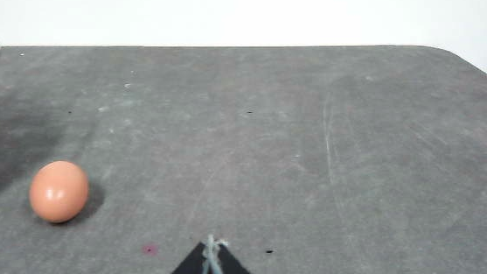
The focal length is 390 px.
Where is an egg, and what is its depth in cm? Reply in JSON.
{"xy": [59, 191], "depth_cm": 30.1}
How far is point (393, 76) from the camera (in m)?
0.589
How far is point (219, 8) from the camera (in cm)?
68.4
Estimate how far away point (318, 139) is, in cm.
43.1
